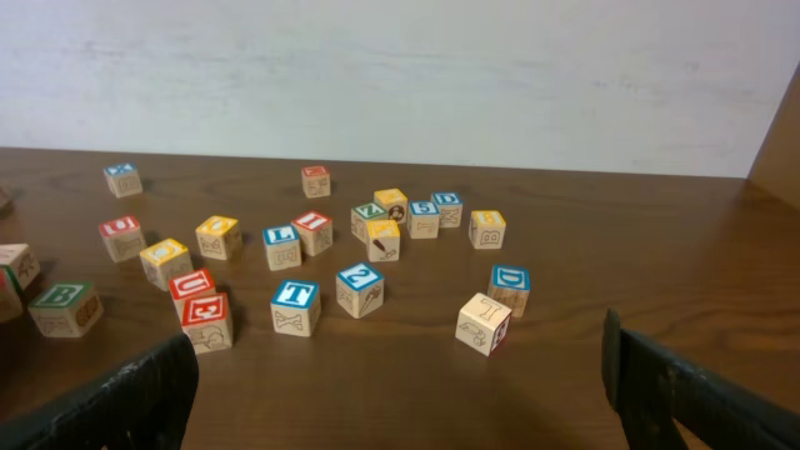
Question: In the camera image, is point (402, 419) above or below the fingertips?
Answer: Below

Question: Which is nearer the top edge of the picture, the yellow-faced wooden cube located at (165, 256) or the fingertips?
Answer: The yellow-faced wooden cube located at (165, 256)

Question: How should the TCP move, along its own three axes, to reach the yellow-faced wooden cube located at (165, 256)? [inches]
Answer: Left by 8 in, down by 4 in, forward by 9 in

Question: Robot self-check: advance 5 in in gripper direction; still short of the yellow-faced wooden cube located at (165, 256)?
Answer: Yes

